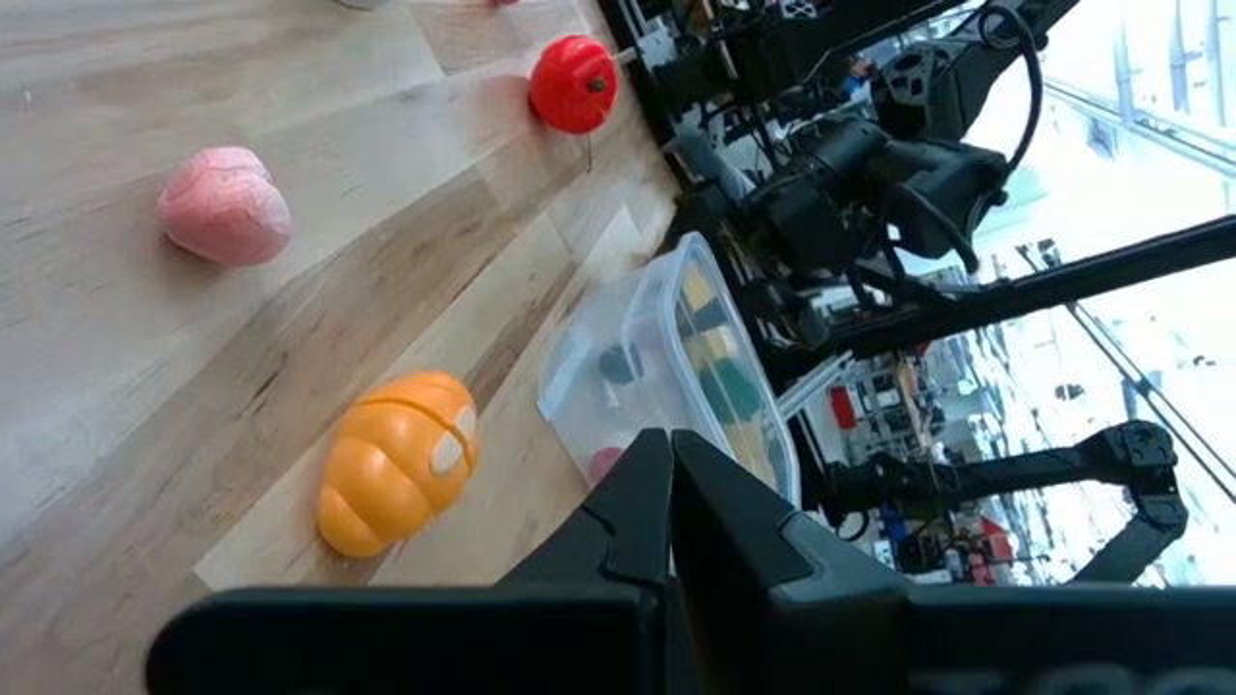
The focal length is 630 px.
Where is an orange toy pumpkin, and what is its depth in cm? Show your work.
Pixel: (400, 462)
Edges: (319, 502), (476, 415)
Size in the image = sqrt((476 - 319)^2 + (502 - 415)^2) = 179 px
Physical size ≈ 5.5 cm
Depth = focal length * physical size / size in the image = 630 * 5.5 / 179 = 19.4 cm
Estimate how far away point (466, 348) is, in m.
0.28
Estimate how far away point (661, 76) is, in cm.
66.0
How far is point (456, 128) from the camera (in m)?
0.32
